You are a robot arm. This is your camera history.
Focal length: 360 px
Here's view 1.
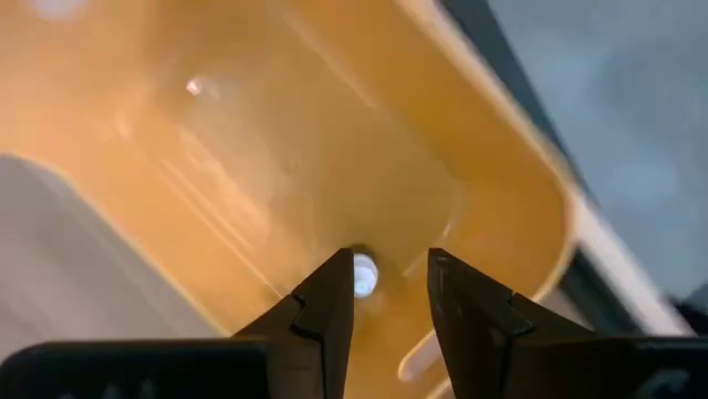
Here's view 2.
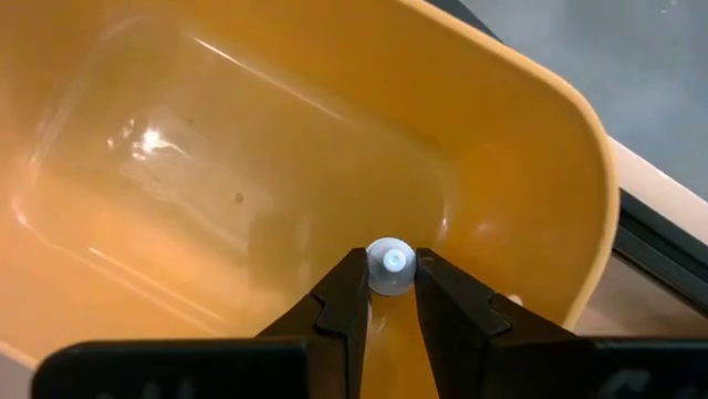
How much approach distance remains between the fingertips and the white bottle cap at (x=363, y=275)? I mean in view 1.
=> 0.069 m forward.
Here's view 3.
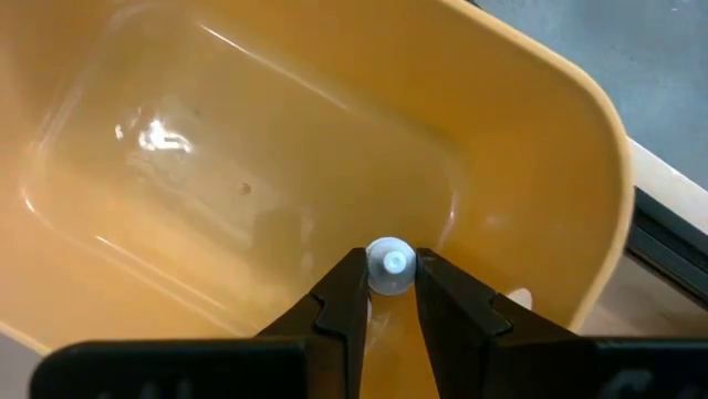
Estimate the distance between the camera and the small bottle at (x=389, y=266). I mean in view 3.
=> It's 0.103 m away.
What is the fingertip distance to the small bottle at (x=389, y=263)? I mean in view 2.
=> 0.007 m from the fingertips.
